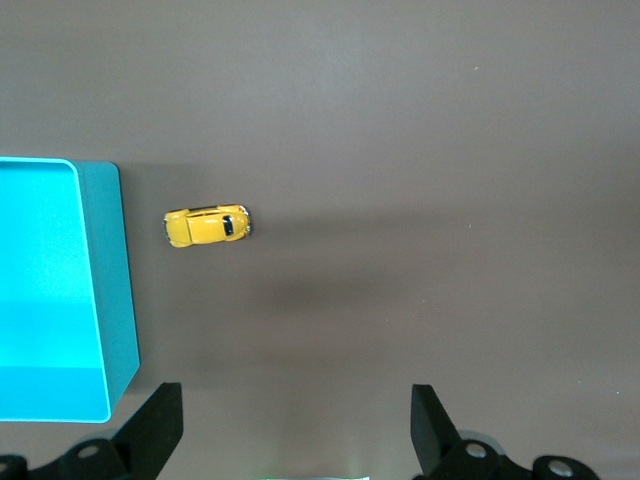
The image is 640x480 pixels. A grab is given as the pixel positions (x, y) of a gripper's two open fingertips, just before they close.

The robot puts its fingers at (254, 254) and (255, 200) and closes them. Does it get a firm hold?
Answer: No

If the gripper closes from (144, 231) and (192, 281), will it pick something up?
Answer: No

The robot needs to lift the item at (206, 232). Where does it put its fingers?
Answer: [[204, 199], [212, 246]]

